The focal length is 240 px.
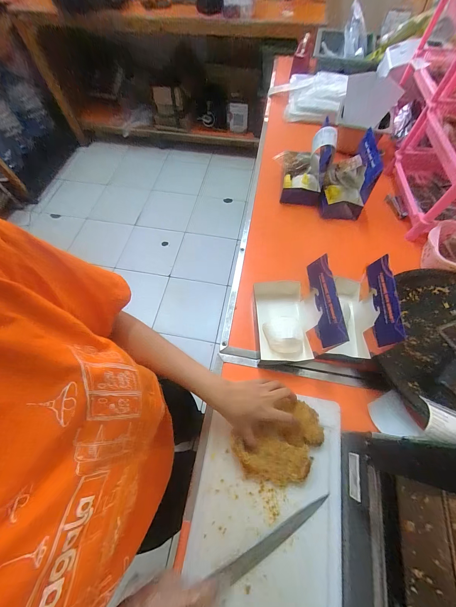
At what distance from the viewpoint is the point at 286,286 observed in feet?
1.891

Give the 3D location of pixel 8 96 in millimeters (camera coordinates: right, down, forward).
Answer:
(-1514, -1425, 1653)

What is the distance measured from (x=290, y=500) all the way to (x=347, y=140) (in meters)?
0.979

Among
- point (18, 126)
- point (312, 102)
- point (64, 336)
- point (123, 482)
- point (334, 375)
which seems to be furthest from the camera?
point (18, 126)

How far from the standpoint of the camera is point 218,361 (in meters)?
0.538

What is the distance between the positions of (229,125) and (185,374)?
2.421 m

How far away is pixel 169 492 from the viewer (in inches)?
23.71

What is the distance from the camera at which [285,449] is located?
17.09 inches

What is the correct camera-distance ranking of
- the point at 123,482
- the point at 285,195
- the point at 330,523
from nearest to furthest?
the point at 123,482, the point at 330,523, the point at 285,195

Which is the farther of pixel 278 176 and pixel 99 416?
pixel 278 176

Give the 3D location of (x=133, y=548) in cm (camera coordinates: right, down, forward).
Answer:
(-11.0, 28.8, 28.2)

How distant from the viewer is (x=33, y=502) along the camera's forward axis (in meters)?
0.165

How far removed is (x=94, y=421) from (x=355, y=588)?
0.471 meters

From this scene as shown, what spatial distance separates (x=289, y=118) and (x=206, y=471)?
1.218 metres

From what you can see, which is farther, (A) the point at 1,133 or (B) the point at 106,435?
(A) the point at 1,133

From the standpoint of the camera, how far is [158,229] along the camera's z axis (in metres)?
1.906

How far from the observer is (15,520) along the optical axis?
0.514 feet

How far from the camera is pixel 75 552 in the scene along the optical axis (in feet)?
0.599

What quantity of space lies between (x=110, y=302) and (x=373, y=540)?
1.613 ft

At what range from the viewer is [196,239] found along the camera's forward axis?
1822mm

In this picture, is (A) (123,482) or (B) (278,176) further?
(B) (278,176)

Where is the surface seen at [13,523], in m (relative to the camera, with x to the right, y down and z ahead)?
(-0.139, 0.143, 0.155)

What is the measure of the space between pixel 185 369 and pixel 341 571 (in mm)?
402
